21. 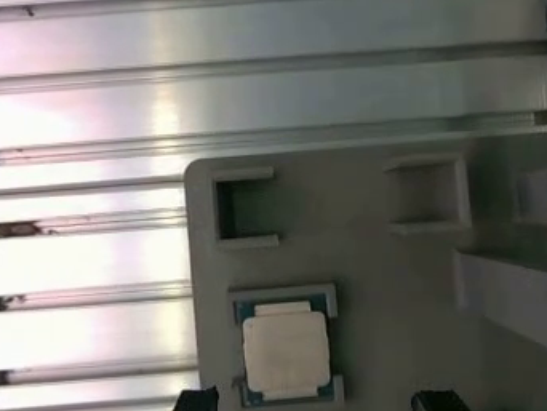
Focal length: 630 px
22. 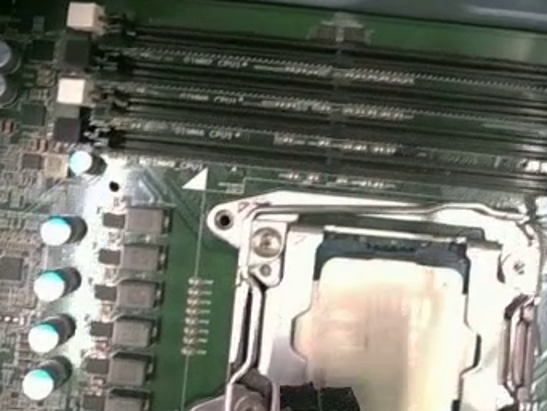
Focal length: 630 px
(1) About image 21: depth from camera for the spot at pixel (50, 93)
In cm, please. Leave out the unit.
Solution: 34.2
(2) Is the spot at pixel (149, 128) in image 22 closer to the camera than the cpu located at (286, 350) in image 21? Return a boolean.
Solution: true
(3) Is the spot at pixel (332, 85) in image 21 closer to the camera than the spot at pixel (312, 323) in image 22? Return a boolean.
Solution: false
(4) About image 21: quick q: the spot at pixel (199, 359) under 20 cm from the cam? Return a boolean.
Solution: false
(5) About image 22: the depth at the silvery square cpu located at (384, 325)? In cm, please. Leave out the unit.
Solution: 17.5
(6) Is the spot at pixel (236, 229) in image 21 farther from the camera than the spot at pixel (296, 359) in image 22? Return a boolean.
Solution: true
